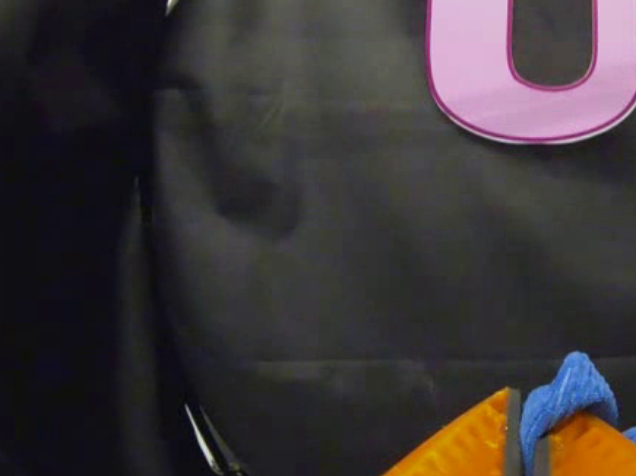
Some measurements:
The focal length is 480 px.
- Tell me the distance from the camera to the spot at (484, 326). [centimeters]
= 51
- Do you think the spot at (320, 308) or the spot at (546, 234) is closer to the camera?
= spot at (546, 234)
- From this vantage point, how far off is the spot at (494, 339) (centimeters)?
= 51
- Depth estimate for the spot at (348, 289), please. [centimeters]
= 55
- Need depth of the spot at (559, 183) from the camera. [centimeters]
= 45
- Give an estimate of the distance between the spot at (494, 339) and the spot at (559, 183). [centimeters]
= 22
- Say the depth of the spot at (252, 254). [centimeters]
= 57
